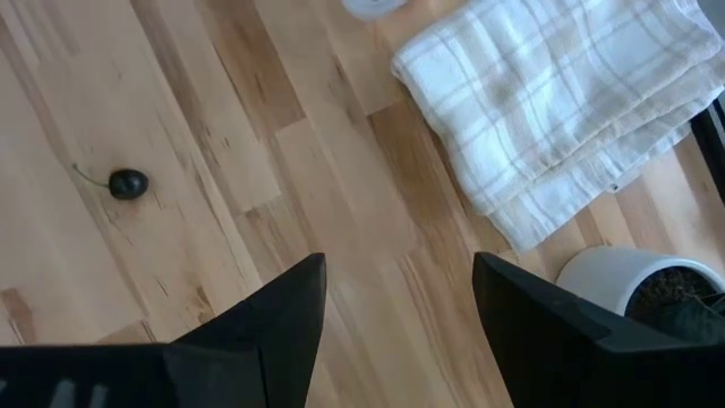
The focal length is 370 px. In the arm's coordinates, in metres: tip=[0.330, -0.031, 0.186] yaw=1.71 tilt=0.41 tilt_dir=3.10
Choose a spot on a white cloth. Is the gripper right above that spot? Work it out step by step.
White cloth: at (560, 85)
Going straight down, the gripper lands at: (365, 237)
Offset right in the picture ≈ 0.158 m
Offset up in the picture ≈ 0.125 m
Picture right, in the arm's axes = (cos(yaw), sin(yaw)) = (cos(1.71), sin(1.71)) = (-0.139, 0.990)
Picture up, in the arm's axes = (-sin(yaw), cos(yaw)) = (-0.990, -0.139)
Move = offset right × picture right + offset up × picture up = 0.158 × (-0.139, 0.990) + 0.125 × (-0.990, -0.139) = (-0.146, 0.139) m
New position = tip + move = (0.330, -0.031) + (-0.146, 0.139) = (0.184, 0.108) m
Length of the move = √((-0.146)² + 0.139²) = 0.202 m
Lined up (within 0.02 m)? 0.202 ≥ 0.02, so no
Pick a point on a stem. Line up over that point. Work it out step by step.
Stem: at (79, 171)
Going straight down, the gripper lands at: (365, 237)
Offset right in the picture ≈ -0.222 m
Offset up in the picture ≈ 0.051 m
Picture right, in the arm's axes = (cos(yaw), sin(yaw)) = (cos(1.71), sin(1.71)) = (-0.139, 0.990)
Picture up, in the arm's axes = (-sin(yaw), cos(yaw)) = (-0.990, -0.139)
Move = offset right × picture right + offset up × picture up = -0.222 × (-0.139, 0.990) + 0.051 × (-0.990, -0.139) = (-0.020, -0.227) m
New position = tip + move = (0.330, -0.031) + (-0.020, -0.227) = (0.310, -0.258) m
Length of the move = √((-0.020)² + (-0.227)²) = 0.228 m
Already lined up (within 0.02 m)? 0.228 ≥ 0.02, so no
